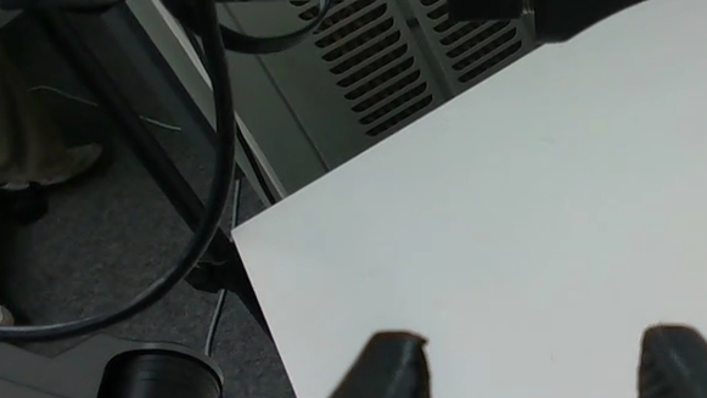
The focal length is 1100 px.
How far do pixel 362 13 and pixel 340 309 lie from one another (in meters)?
0.373

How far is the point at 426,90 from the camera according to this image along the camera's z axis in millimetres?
1147

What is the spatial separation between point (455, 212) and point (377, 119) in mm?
341

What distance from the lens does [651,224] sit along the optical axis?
2.415ft

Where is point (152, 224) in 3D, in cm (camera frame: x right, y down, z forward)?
(-40.6, 5.0, 234.4)

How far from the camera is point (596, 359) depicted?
2.236ft

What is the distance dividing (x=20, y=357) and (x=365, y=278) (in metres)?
0.307

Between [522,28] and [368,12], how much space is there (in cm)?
17.5

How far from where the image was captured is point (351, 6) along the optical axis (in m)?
1.072

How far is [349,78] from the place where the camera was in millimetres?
1116

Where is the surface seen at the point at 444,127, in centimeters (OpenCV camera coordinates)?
(7.5, -5.9, 90.6)

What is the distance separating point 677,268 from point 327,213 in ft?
0.991

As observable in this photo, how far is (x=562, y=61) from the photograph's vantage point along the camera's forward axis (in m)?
0.901

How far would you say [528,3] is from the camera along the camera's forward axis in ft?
0.980

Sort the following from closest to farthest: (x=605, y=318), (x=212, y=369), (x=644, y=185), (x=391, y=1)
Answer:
(x=212, y=369), (x=605, y=318), (x=644, y=185), (x=391, y=1)

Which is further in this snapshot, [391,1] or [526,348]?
[391,1]

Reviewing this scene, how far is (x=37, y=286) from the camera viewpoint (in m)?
2.354

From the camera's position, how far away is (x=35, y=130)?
2.520 metres

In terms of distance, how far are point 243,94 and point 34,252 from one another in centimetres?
147.5

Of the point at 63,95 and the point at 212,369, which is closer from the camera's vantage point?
the point at 212,369

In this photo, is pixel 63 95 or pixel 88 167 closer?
pixel 88 167

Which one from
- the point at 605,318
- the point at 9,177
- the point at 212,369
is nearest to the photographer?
the point at 212,369

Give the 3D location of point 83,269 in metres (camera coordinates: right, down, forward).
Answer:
(-0.537, 0.139, 2.331)
